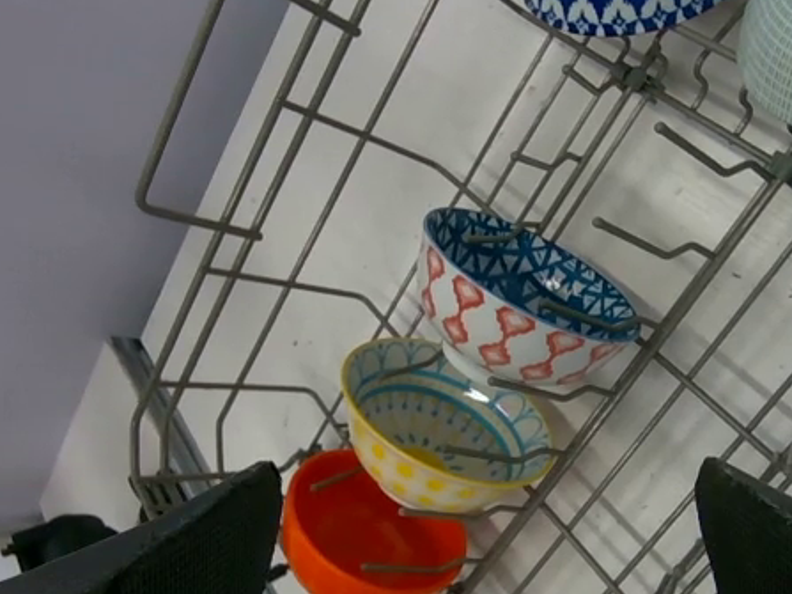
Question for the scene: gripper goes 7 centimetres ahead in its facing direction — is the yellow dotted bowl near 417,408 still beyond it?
yes

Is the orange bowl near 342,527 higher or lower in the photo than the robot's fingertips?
lower

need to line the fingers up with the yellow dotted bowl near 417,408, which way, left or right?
left

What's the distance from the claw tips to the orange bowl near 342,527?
roughly 0.268 metres

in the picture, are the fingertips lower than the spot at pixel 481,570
no

